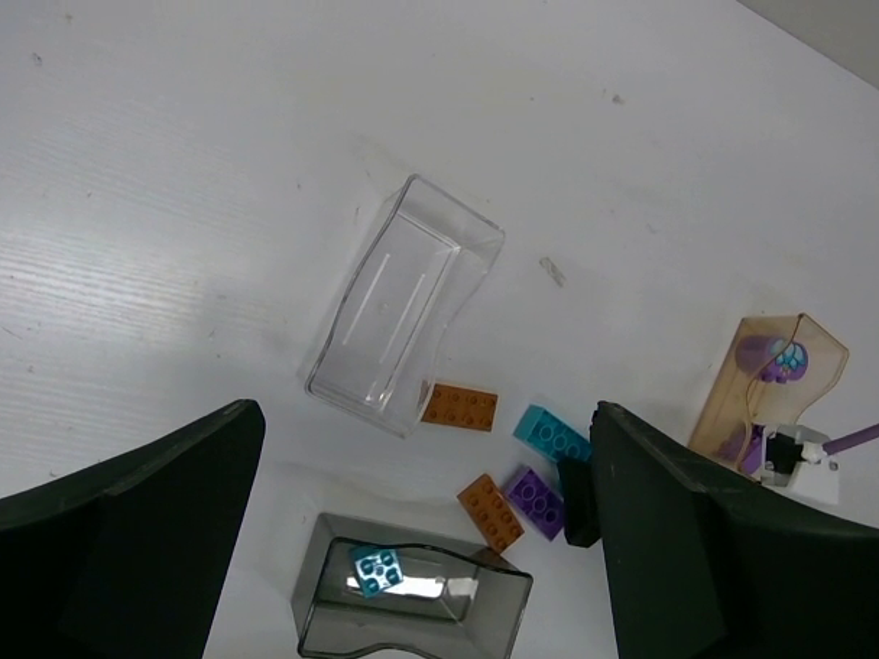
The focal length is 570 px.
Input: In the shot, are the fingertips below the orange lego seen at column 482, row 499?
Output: No.
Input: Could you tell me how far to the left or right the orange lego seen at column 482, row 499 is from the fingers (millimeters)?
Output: 43 mm right.
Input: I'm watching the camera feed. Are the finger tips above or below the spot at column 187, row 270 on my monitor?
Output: Below.
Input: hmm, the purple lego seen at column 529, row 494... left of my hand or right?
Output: Right.
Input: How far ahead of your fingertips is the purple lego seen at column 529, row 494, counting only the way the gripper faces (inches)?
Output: 5 in.
